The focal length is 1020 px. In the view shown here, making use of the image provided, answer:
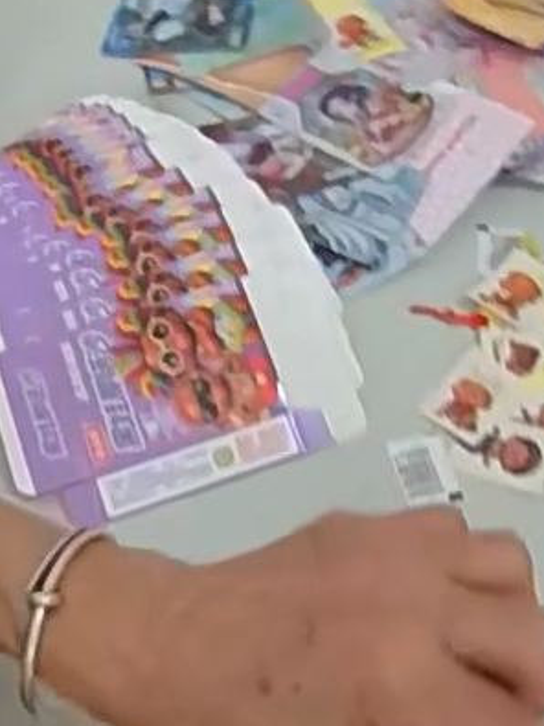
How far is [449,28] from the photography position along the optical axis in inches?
22.56

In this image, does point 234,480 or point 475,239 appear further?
point 475,239

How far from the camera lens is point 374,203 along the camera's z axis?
0.515m

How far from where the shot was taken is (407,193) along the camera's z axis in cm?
51.2

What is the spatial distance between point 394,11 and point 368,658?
437 mm

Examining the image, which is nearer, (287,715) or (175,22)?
(287,715)

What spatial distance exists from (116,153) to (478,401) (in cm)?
20.7

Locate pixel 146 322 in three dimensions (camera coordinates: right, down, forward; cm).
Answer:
(-5.6, -1.8, 45.1)

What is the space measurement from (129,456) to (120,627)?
16.4 cm

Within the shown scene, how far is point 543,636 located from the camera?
11.38 inches

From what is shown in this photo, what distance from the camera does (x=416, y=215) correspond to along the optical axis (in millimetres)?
505

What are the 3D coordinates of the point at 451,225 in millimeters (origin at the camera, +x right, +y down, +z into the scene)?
(87, -68, 503)

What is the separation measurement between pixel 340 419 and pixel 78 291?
131mm

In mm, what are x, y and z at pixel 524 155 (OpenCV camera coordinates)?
(126, -105, 515)

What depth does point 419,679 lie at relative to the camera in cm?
25.7

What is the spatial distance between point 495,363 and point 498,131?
0.129 m

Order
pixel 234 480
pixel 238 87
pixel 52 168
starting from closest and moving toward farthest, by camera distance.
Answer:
pixel 234 480
pixel 52 168
pixel 238 87

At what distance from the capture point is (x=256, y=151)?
0.540 meters

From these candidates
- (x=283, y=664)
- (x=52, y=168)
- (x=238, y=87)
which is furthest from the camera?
(x=238, y=87)

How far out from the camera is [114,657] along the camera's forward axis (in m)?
0.269

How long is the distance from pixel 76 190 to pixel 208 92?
123mm

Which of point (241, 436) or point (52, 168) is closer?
point (241, 436)

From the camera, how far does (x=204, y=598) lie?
0.278m
